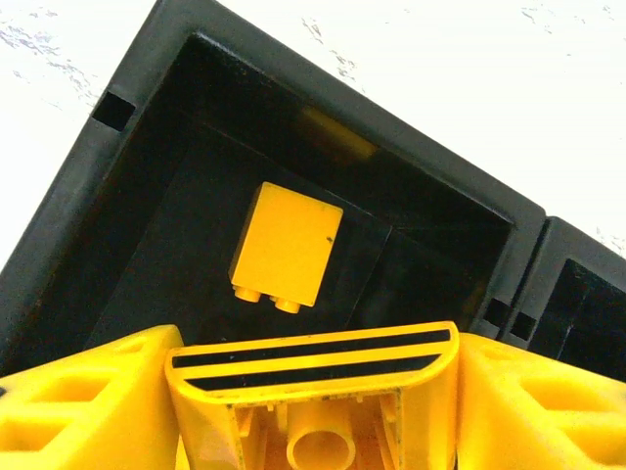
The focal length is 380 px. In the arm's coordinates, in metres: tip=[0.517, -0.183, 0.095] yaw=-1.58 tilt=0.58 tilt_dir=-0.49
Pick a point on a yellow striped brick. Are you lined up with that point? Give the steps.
Yellow striped brick: pixel (313, 383)
Spot straight below the gripper: (315, 352)
Gap right in the picture: about -0.007 m
Gap up in the picture: about 0.001 m
Picture right, in the arm's axes = (cos(yaw), sin(yaw)) = (cos(-1.58), sin(-1.58)) = (-0.009, -1.000)
Picture up, in the arm's axes = (-sin(yaw), cos(yaw)) = (1.000, -0.009)
Move = gap right * picture right + gap up * picture up = -0.007 * (-0.009, -1.000) + 0.001 * (1.000, -0.009) = (0.001, 0.007) m
Goal = tip + move = (0.517, -0.183) + (0.001, 0.007) = (0.518, -0.176) m
Distance to move = sqrt(0.001^2 + 0.007^2) = 0.007 m
Lined up (within 0.02 m)? 0.007 < 0.02, so yes
